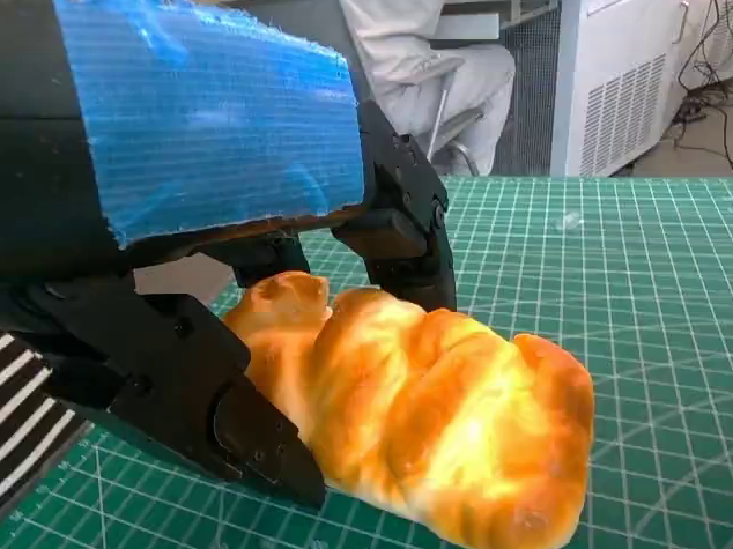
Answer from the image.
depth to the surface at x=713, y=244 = 233 millimetres
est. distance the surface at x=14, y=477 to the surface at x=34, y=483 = 9 millimetres
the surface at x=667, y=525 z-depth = 128 millimetres
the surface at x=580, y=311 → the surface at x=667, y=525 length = 95 millimetres
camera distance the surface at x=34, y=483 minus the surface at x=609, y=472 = 26 millimetres
